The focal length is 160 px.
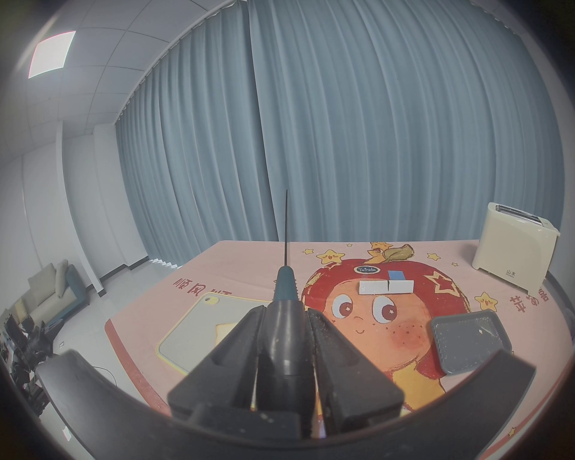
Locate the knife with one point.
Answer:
(285, 240)

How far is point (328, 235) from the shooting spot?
108.0 cm

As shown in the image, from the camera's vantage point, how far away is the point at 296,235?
1125 mm

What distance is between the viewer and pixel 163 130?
3.773 feet

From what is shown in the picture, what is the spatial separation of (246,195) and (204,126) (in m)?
0.70

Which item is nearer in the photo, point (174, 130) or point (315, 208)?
point (315, 208)

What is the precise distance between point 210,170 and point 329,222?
105.5 centimetres

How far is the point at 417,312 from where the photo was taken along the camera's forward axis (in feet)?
0.71

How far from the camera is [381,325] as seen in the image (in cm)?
21.9

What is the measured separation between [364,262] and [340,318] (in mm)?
200

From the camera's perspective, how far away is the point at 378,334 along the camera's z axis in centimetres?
20.5

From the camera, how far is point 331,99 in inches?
27.50

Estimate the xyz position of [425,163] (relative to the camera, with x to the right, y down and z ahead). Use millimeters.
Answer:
(767, -379, 650)

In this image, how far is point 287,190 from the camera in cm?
100.7

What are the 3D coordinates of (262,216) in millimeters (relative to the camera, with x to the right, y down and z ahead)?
(-189, -100, 1132)

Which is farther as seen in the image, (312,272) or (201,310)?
(312,272)

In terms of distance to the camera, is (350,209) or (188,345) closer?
(188,345)

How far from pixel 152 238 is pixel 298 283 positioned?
278.9cm

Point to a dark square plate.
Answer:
(470,340)

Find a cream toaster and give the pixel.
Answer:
(518,246)
